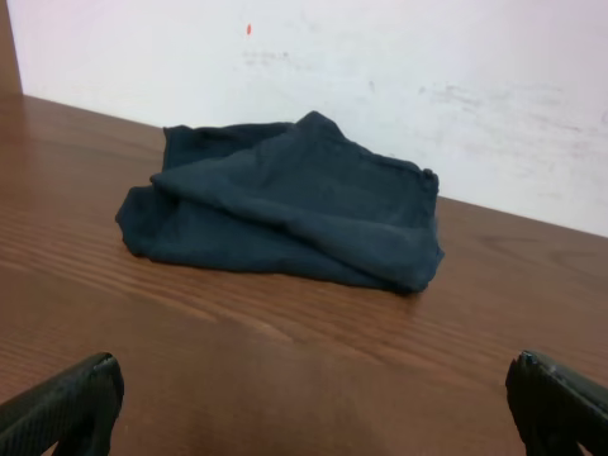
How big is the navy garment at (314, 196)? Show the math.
Physical size ≈ 29.4 cm
Opposite edges: (152, 176), (434, 212)
Size in the image = √((434 - 152)² + (212 - 176)²) = 284 px
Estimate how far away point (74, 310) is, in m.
0.308
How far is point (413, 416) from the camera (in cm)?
28.6
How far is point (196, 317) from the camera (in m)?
0.326
